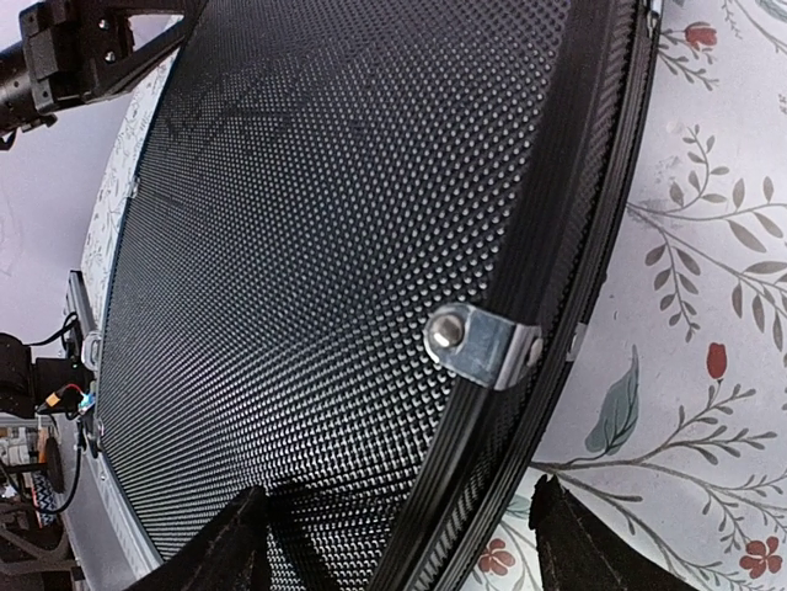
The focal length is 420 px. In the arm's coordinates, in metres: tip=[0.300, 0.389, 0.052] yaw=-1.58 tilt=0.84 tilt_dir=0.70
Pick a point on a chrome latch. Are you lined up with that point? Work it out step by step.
Chrome latch: at (465, 339)
Spot straight below the gripper: (400, 508)
Offset right in the image ≈ 0.026 m
Offset up in the image ≈ 0.040 m
Image right, in the arm's axes = (cos(yaw), sin(yaw)) = (cos(-1.58), sin(-1.58)) = (-0.009, -1.000)
Image up, in the arm's axes = (-sin(yaw), cos(yaw)) = (1.000, -0.009)
Move = offset right * image right + offset up * image up = 0.026 * (-0.009, -1.000) + 0.040 * (1.000, -0.009) = (0.040, -0.026) m
Goal = tip + move = (0.300, 0.389) + (0.040, -0.026) = (0.340, 0.363) m
Distance to move = sqrt(0.040^2 + (-0.026)^2) = 0.048 m
Lined up (within 0.02 m)? 0.048 >= 0.02, so no
